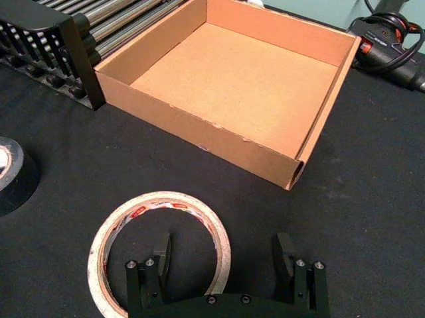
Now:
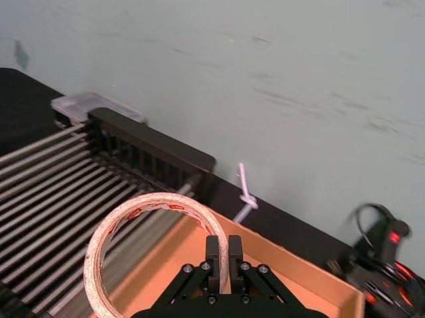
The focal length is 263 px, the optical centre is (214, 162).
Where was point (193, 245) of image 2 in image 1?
[202, 33]
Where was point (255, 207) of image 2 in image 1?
[262, 5]
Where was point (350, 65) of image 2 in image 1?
out of view
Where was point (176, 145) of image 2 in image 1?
out of view
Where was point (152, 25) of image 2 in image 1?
out of view
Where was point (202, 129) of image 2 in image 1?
out of view
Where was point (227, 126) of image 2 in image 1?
out of view
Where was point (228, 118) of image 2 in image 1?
out of view
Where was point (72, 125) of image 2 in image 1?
out of view
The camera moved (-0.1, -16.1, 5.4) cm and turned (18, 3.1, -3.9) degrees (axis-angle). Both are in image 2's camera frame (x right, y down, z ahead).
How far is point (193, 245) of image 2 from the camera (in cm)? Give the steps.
Same point in image 1: (202, 33)
Lens distortion: small
Without the rotation = (202, 33) rotated by (-18, -3.1, 3.9) degrees = (195, 123)
Shift in y = 123 − 245 = -122 px
Pixels from centre = 123 − 162 = -39 px
Depth = (focal length × move down − pixels from centre × move ahead) / shift = (263 × (-16.1) − (-39) × 5.4) / (-122) = (-4234.3 − (-210.6)) / (-122) = -4023.7 / (-122) = 33.0 cm
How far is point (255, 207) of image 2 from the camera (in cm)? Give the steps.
Same point in image 1: (262, 5)
Lens distortion: small
Without the rotation = (262, 5) rotated by (-18, -3.1, 3.9) degrees = (249, 105)
Shift in y = 105 − 207 = -102 px
Pixels from centre = 105 − 162 = -57 px
Depth = (focal length × move down − pixels from centre × move ahead) / shift = (263 × (-16.1) − (-57) × 5.4) / (-102) = (-4234.3 − (-307.8)) / (-102) = -3926.5 / (-102) = 38.5 cm
